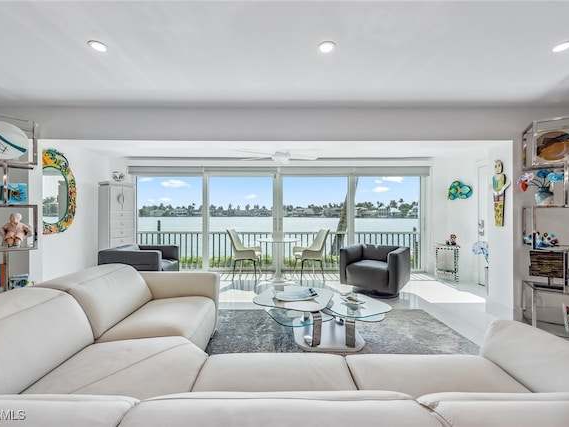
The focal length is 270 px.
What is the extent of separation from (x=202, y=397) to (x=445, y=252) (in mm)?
5372

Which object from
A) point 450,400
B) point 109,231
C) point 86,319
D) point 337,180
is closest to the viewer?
point 450,400

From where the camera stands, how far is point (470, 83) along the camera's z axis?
8.52 feet

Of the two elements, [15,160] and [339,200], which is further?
[339,200]

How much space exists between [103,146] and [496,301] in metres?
5.25

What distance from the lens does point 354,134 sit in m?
3.24

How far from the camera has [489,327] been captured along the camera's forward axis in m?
1.58

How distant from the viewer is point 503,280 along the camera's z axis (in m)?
3.31

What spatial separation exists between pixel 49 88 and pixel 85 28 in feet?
4.34

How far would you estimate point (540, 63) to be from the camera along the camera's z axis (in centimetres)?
226

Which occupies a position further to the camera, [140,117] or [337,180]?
[337,180]

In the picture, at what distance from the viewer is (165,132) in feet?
10.4

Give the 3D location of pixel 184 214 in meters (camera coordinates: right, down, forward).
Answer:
(-2.06, 0.02, 5.51)

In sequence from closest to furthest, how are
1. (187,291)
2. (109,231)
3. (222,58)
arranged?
(222,58), (187,291), (109,231)

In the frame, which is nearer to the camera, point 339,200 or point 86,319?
point 86,319

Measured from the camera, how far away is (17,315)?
1.30m

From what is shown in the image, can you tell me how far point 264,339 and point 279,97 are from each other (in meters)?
2.45

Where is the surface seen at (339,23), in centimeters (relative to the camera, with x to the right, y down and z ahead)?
(34, -120, 173)

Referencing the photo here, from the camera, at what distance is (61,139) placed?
3085mm

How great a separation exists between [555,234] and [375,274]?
2.00 meters

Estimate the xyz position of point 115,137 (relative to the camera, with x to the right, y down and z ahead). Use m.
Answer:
(-2.00, -0.90, 3.15)

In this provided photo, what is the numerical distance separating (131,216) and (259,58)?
4.22 meters

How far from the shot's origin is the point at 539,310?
3224mm
